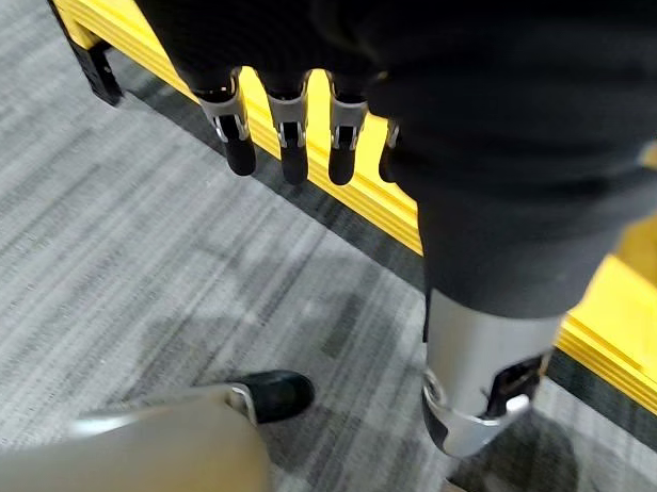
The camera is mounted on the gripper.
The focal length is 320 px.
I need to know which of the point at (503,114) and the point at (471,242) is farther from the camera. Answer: point at (471,242)
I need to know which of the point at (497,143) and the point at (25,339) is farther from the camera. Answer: point at (25,339)
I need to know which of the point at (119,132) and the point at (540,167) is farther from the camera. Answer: point at (119,132)
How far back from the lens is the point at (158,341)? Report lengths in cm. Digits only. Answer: 52.8
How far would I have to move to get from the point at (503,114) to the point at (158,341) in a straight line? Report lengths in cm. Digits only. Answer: 58.8
